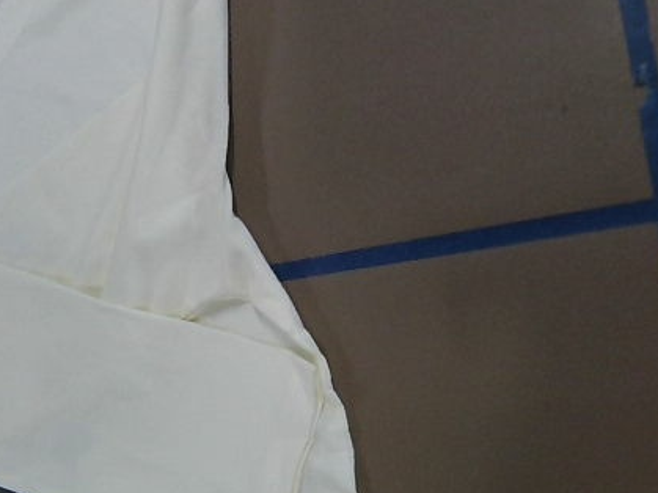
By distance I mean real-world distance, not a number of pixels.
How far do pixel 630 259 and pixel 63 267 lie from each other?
0.30 meters

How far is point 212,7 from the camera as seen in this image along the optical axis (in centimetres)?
40.7

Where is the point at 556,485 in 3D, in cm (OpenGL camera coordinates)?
(9.8, -10.4, -31.8)

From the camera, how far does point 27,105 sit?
0.45 m

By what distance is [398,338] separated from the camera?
350 millimetres

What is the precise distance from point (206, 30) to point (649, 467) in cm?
30.8

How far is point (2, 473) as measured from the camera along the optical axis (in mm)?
421

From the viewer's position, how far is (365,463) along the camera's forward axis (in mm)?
348

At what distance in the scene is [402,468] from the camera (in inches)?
13.45

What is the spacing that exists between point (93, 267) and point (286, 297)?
126mm

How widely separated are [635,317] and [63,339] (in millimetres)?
302

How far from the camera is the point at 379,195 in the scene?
0.36 m

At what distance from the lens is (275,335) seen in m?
0.37

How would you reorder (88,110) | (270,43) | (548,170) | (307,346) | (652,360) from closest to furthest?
(652,360)
(548,170)
(307,346)
(270,43)
(88,110)

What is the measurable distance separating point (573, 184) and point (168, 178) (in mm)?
208

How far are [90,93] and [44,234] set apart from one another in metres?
0.09

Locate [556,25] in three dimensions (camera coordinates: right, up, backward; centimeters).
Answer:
(10.2, 9.9, -34.2)

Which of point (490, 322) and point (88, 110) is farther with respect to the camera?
point (88, 110)

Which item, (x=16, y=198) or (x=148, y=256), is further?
(x=16, y=198)

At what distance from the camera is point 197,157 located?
396 millimetres

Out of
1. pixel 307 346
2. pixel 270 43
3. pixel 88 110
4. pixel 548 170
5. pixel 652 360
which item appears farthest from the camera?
pixel 88 110

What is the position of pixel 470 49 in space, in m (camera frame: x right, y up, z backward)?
(0.066, 0.093, -0.355)

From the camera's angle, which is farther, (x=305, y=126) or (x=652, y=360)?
(x=305, y=126)
